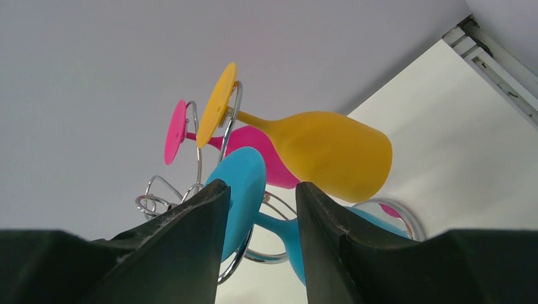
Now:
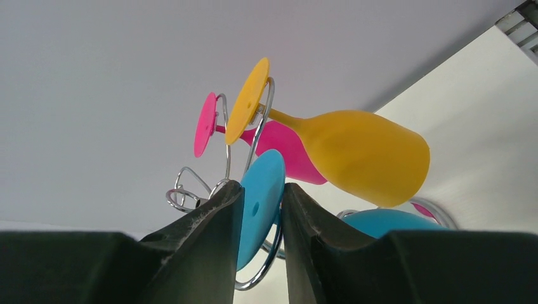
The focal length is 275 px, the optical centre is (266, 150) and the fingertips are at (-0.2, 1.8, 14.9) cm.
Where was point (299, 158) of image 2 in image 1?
[269, 160]
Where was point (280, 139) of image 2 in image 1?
[250, 141]
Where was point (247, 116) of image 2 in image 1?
[217, 119]
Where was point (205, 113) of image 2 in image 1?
[176, 120]
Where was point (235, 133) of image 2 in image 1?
[206, 135]
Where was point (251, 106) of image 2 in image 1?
[220, 109]
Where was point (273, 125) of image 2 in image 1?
[241, 131]
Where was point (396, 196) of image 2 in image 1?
[361, 193]
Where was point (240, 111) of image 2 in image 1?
[210, 115]
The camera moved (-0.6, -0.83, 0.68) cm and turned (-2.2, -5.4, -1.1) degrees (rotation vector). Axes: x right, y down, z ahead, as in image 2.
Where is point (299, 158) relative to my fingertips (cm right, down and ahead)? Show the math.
In image 1: (269, 160)
Lens distortion: small
Corrected for the turn = (269, 160) rotated by (2.2, 5.4, 1.1) degrees = (295, 150)
Shift in y = 150 - 158 = -8 px, too small to triangulate
Estimated depth ≈ 32.3 cm
Right of the camera ≈ 3.8 cm
Down from the camera ≈ 0.8 cm
Offset = (right, down, depth) - fingertips = (3.8, 0.8, 32.3) - (-0.2, 1.8, 14.9) = (4.0, -1.0, 17.4) cm
If I closed now, would that point be between the fingertips? no
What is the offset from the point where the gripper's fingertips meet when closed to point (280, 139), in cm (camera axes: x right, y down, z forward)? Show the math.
In image 1: (250, 141)
Lens distortion: small
Corrected for the turn = (250, 141) rotated by (2.2, 5.4, 1.1) degrees = (276, 130)
Shift in y = 130 - 139 = -9 px, too small to triangulate
Estimated depth ≈ 32.1 cm
Right of the camera = (x - centre x) · depth / focal length = (280 - 266) · 32.1 / 275 = 1.6 cm
Down from the camera = (y - centre y) · depth / focal length = (139 - 150) · 32.1 / 275 = -1.3 cm
Offset = (right, down, depth) - fingertips = (1.6, -1.3, 32.1) - (-0.2, 1.8, 14.9) = (1.8, -3.1, 17.2) cm
If I closed now, would that point be between the fingertips? no
